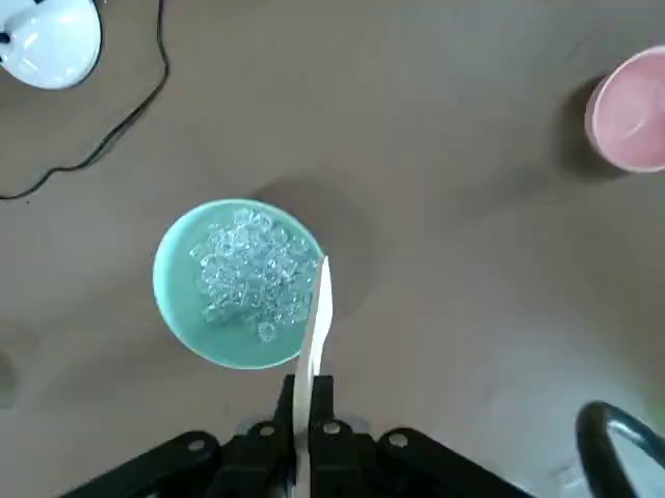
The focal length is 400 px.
Query: Which is closer to the camera if you compare pixel (582, 289) and the wooden spoon at pixel (313, 330)?
Result: the wooden spoon at pixel (313, 330)
Query: What's the depth of pixel (365, 45) in this frame?
Result: 45.3 cm
Query: Camera distance of pixel (257, 188)?
Result: 50.4 cm
